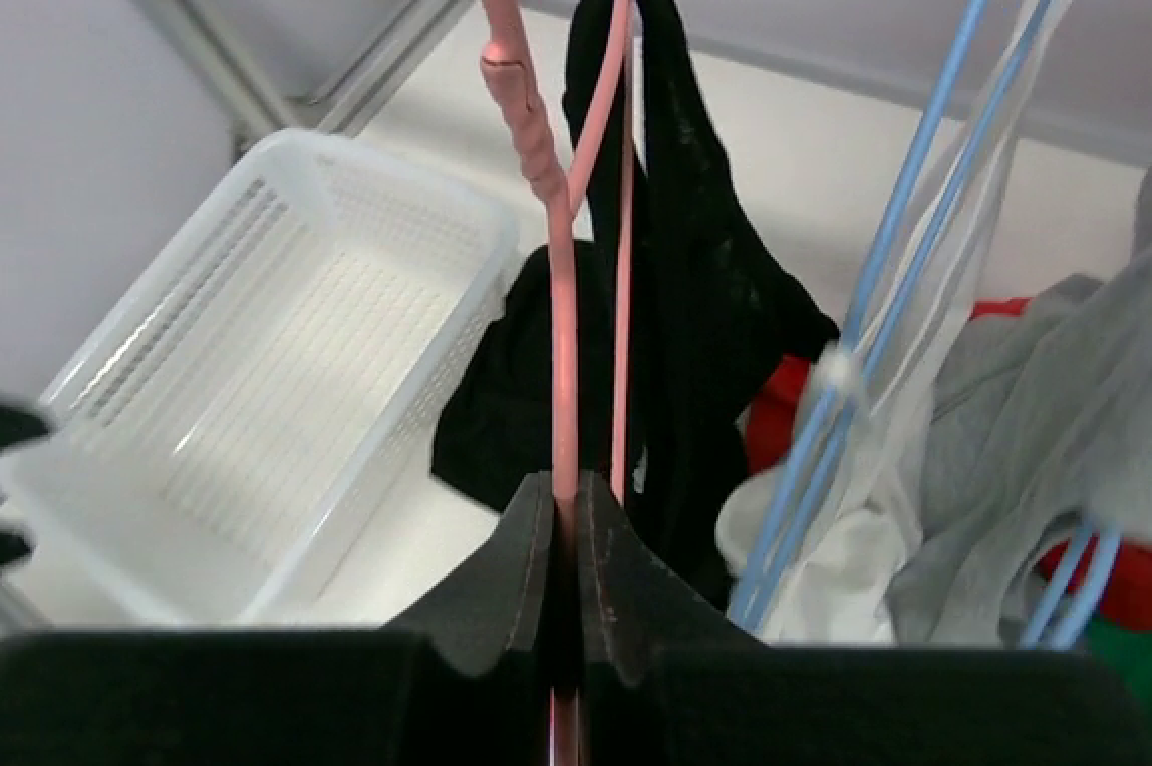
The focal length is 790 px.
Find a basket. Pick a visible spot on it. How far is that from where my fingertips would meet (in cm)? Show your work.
Where the fingertips would meet: at (564, 495), depth ≈ 14.9 cm
Basket: at (245, 404), depth ≈ 64.9 cm
Forward = object depth - fingertip depth = 64.9 - 14.9 = 50.0 cm
Right of the fingertips ≈ -27.0 cm
Down from the fingertips ≈ -1.7 cm
Total distance = √(forward² + right² + down²) = √(50.0² + (-27.0)² + (-1.7)²) = 56.8 cm
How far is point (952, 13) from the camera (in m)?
0.588
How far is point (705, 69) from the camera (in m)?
0.710
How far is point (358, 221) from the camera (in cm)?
66.2
